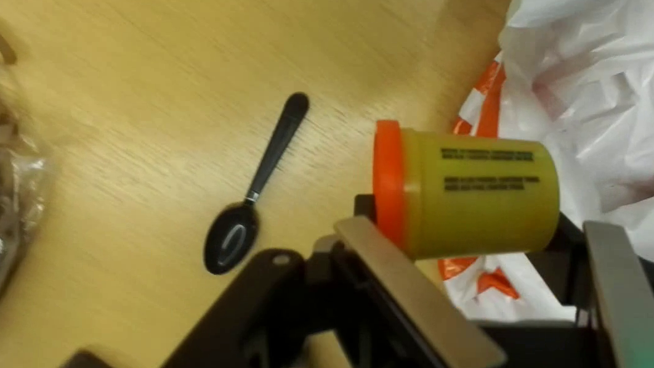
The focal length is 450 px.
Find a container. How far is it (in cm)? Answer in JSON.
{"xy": [464, 188], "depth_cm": 13.2}
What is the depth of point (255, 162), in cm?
34.4
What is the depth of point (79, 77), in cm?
32.2
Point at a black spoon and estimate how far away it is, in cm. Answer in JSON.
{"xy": [232, 234], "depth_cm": 34.6}
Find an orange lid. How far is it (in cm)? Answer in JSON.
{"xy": [388, 143], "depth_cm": 13.8}
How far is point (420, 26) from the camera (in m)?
0.314
